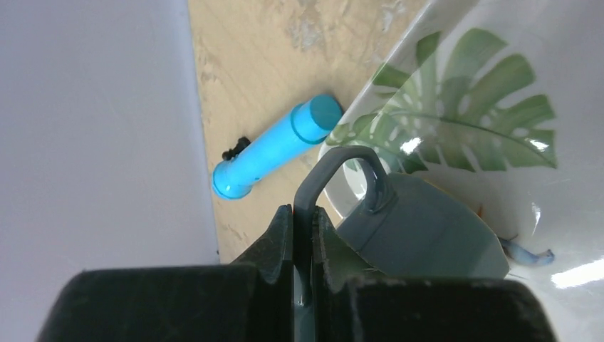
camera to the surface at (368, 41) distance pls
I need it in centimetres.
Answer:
16.3 cm
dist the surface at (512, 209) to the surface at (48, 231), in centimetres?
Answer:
51.8 cm
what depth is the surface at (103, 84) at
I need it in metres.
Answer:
0.319 m
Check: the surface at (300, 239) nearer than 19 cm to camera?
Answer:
Yes
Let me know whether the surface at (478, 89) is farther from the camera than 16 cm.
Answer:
No
